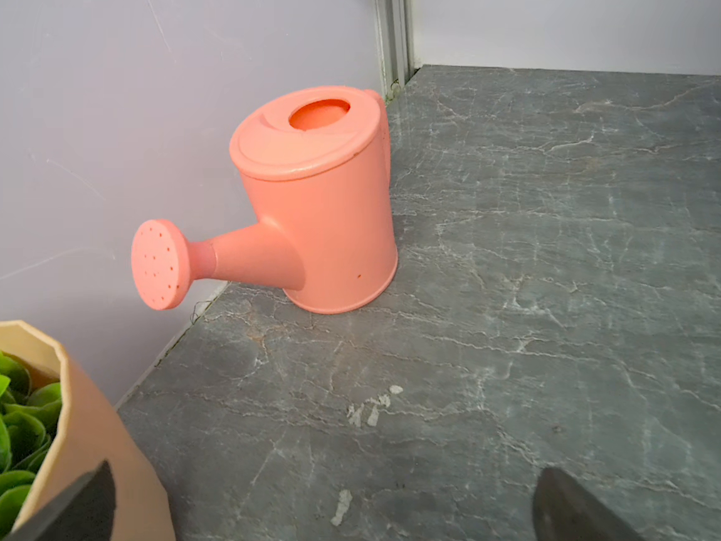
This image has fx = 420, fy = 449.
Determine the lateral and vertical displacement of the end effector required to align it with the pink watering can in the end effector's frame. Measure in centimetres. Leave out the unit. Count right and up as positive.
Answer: 0, 3
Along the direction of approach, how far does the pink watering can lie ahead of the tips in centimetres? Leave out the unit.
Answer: 18
